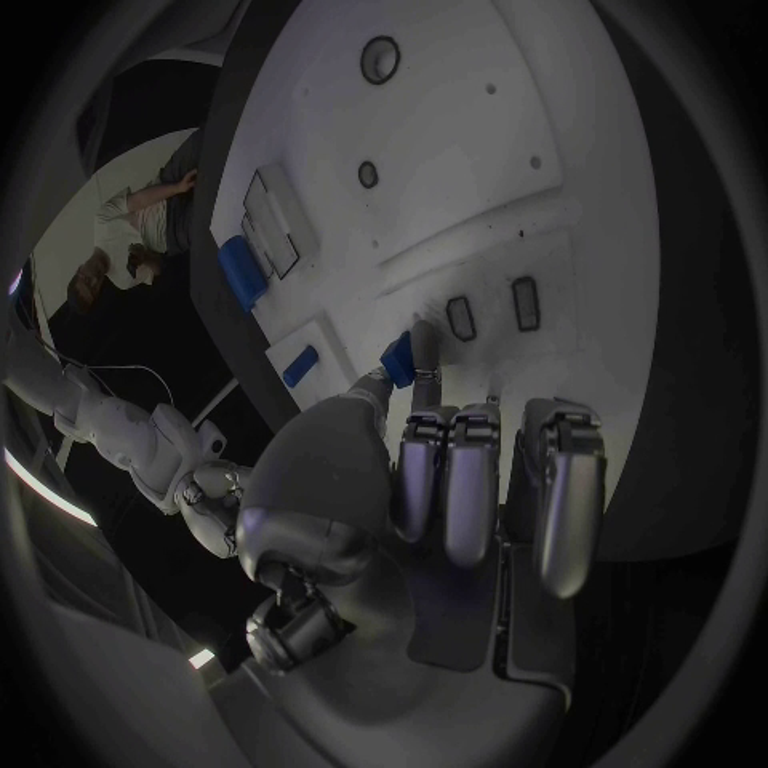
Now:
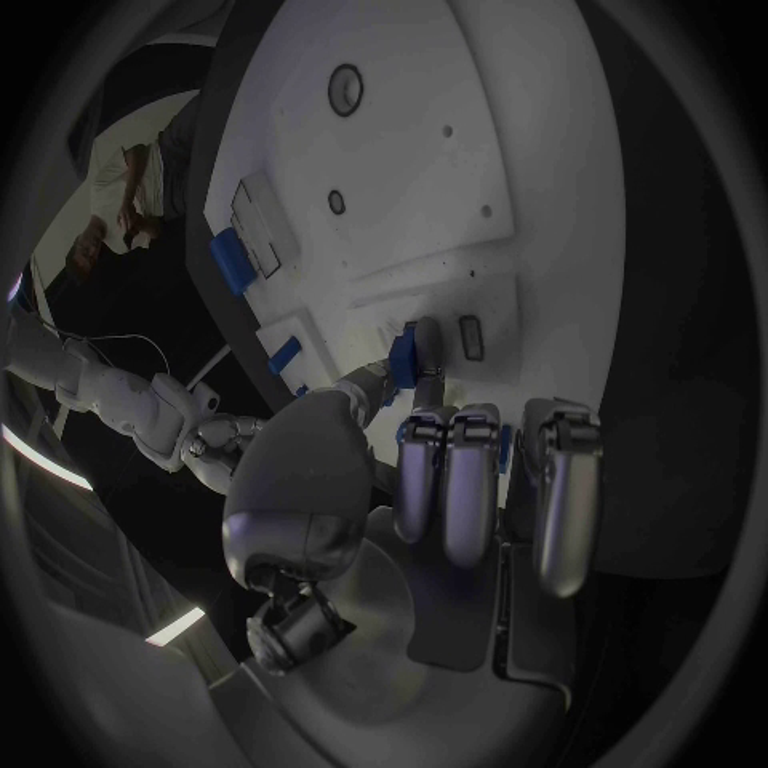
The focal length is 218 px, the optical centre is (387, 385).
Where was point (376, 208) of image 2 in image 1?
[415, 173]
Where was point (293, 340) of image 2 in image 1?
[309, 349]
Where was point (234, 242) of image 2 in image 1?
[243, 250]
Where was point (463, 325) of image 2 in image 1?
[516, 290]
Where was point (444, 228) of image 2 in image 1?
[492, 183]
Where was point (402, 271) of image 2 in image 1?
[442, 244]
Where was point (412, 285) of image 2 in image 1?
[453, 258]
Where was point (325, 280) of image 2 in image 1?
[349, 273]
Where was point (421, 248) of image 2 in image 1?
[468, 209]
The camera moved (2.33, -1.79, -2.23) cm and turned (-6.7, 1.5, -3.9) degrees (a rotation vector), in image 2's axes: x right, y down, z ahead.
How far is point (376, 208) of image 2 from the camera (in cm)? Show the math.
Match in image 1: (415, 173)
Lens distortion: too large to triangulate
Estimated depth ≈ 9.9 cm
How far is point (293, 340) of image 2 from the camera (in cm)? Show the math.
Match in image 1: (309, 349)
Lens distortion: small
With the camera's turn undone = (309, 349) rotated by (6.7, -1.5, 3.9) degrees = (304, 316)
Disparity in y = 316 − 340 = -24 px
Pixels from centre = 316 − 385 = -69 px
Depth = (focal length × move down − pixels from centre × move ahead) / disparity = (218 × (-1.79) − (-69) × (-2.23)) / (-24) = (-390.22 − 153.87) / (-24) = -544.09 / (-24) = 22.7 cm
